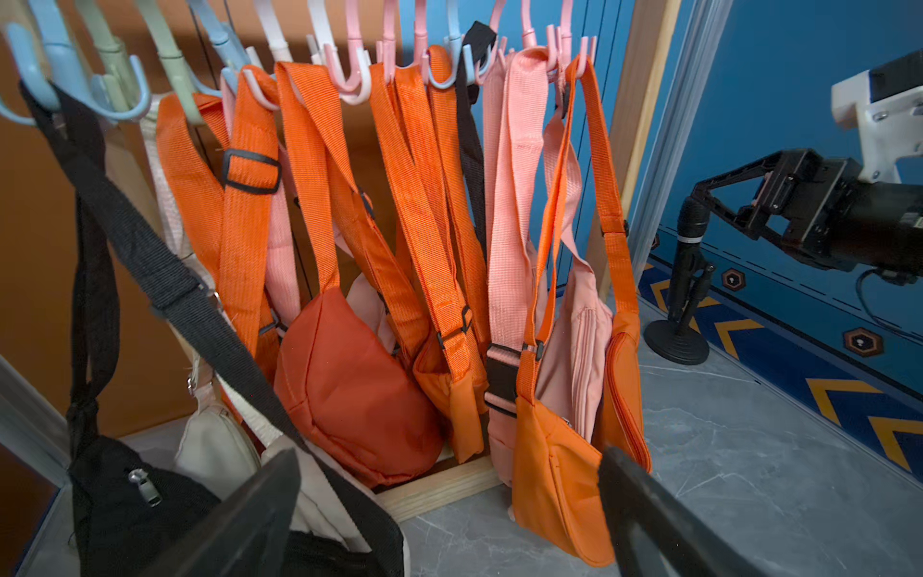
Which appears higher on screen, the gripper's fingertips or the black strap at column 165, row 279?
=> the black strap at column 165, row 279
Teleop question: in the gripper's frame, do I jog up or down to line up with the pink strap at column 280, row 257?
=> down
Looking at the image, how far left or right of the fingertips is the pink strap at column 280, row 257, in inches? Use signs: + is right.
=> -6.8
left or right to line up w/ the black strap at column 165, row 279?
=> left
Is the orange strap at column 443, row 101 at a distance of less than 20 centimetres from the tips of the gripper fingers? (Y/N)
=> N
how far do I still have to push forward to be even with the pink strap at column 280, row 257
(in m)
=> 0.241
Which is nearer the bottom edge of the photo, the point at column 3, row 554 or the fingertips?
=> the point at column 3, row 554
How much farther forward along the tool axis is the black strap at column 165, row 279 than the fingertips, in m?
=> 0.117
